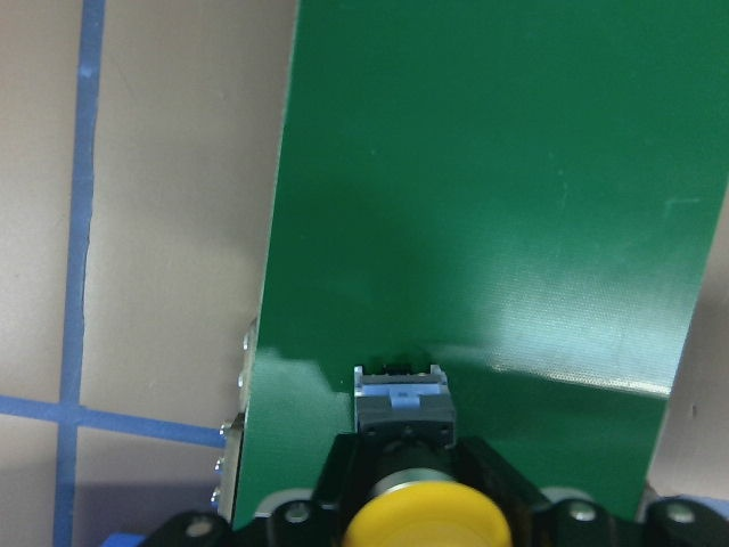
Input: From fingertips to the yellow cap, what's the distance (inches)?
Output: 1.8 inches.
